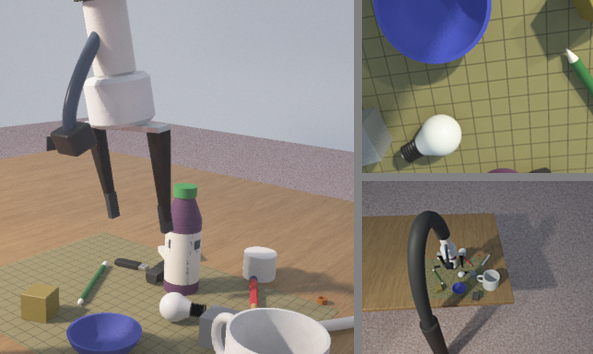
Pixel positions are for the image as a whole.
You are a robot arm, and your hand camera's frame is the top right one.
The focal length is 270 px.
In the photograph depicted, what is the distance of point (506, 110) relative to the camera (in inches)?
9.16

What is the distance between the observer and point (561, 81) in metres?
0.22

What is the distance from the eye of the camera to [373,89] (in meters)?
0.23

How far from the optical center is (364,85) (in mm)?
223

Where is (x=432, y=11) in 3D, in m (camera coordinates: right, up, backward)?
(-0.033, 0.055, -0.200)

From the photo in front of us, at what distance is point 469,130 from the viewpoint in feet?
0.78

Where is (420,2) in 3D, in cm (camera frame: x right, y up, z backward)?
(-4.1, 6.1, -19.8)

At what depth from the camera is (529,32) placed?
0.691 feet

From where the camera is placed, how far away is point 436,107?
9.10 inches

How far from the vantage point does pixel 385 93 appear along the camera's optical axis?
0.742 ft

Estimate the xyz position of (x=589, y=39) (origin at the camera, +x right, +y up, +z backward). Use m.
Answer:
(0.083, 0.035, -0.213)

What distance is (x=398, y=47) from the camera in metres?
0.19
